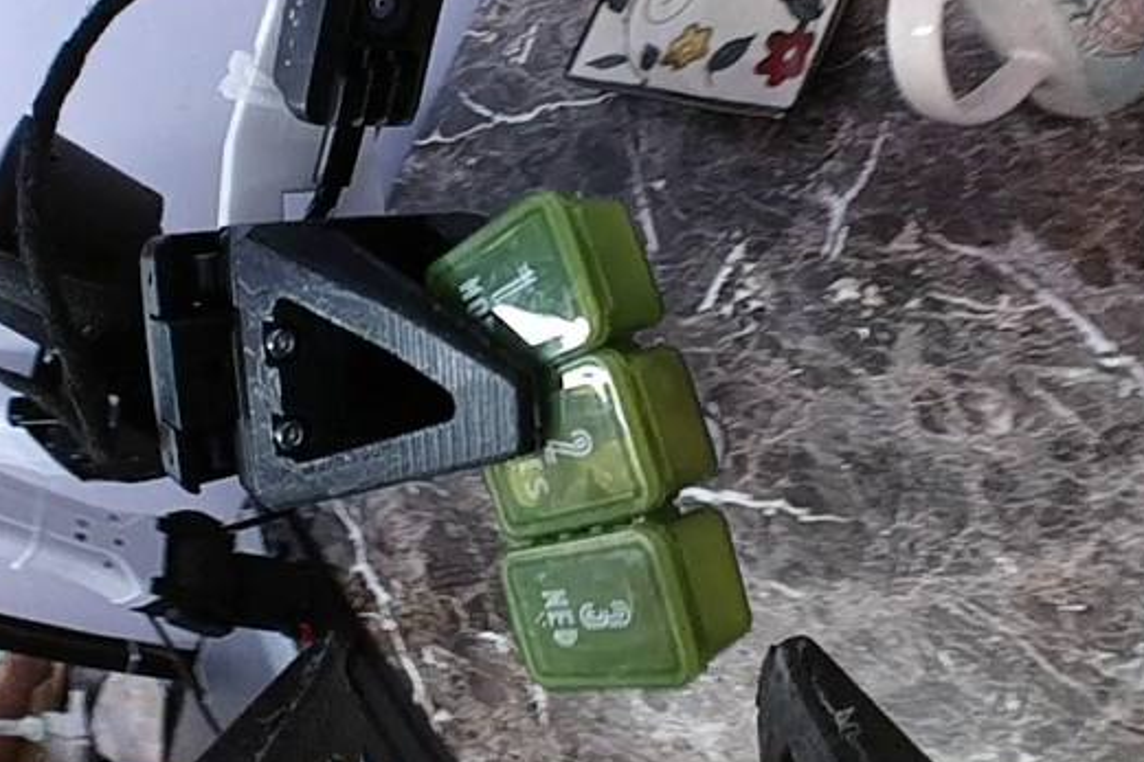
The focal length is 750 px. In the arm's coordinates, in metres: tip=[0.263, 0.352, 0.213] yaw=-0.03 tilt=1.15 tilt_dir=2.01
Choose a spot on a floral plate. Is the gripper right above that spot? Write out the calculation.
Floral plate: at (725, 31)
Where the gripper would land: (680, 676)
Gap right in the picture ≈ -0.058 m (measured parallel to the ground, though from here the point appears right of the landing spot)
Gap up in the picture ≈ 0.331 m
Picture right, in the arm's axes = (cos(yaw), sin(yaw)) = (cos(-0.03), sin(-0.03)) = (1.000, -0.030)
Picture up, in the arm's axes = (-sin(yaw), cos(yaw)) = (0.030, 1.000)
Move = gap right * picture right + gap up * picture up = -0.058 * (1.000, -0.030) + 0.331 * (0.030, 1.000) = (-0.048, 0.333) m
Target = tip + move = (0.263, 0.352) + (-0.048, 0.333) = (0.215, 0.685) m
Distance to move = sqrt((-0.048)^2 + 0.333^2) = 0.336 m
Lined up (within 0.02 m)? 0.336 >= 0.02, so no
